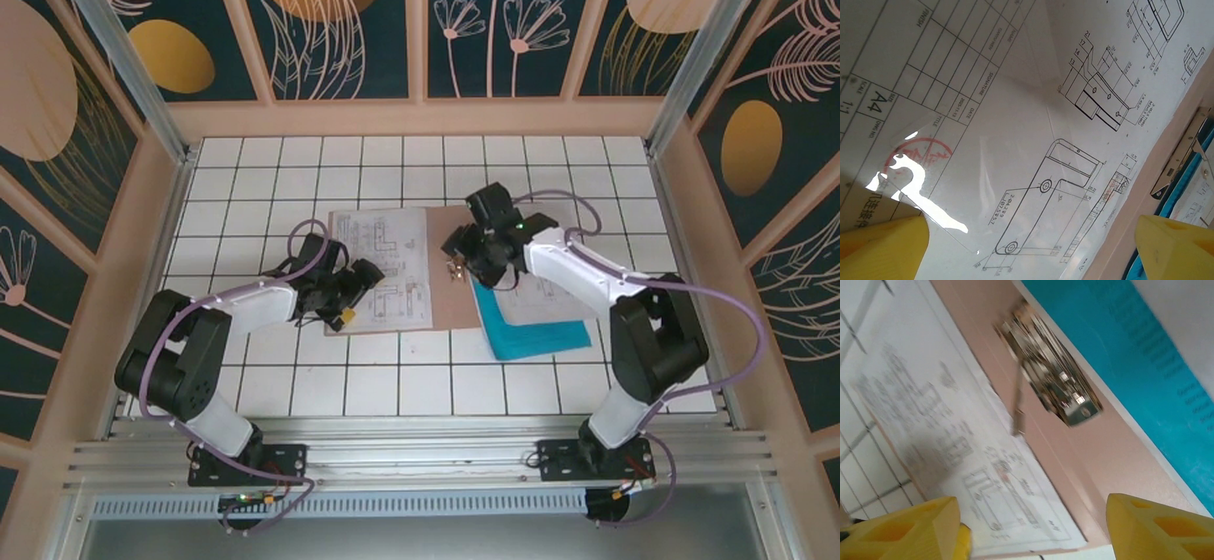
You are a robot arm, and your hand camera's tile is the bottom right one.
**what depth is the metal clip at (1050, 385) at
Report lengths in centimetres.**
I'd say 17.5 cm.

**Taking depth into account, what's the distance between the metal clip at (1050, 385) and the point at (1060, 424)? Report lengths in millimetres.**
roughly 31 mm

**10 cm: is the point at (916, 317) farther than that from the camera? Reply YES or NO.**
YES.

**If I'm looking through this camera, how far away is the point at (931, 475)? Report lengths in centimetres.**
Approximately 30.1 cm.

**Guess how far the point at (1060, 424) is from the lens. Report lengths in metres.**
About 0.181 m.

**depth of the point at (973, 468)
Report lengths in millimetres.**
It's roughly 252 mm from the lens.

